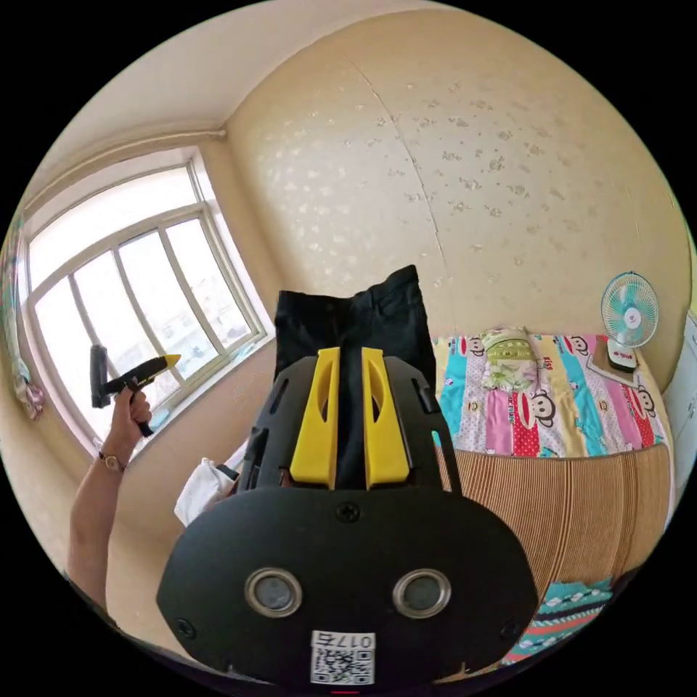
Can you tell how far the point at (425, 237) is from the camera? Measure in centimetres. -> around 133.9 centimetres
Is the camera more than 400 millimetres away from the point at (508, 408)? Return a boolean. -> true
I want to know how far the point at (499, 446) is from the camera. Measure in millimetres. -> around 734 millimetres
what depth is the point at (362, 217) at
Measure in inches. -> around 57.0 inches
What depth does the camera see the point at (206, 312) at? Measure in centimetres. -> around 176.5 centimetres
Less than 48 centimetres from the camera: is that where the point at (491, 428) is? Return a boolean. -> false
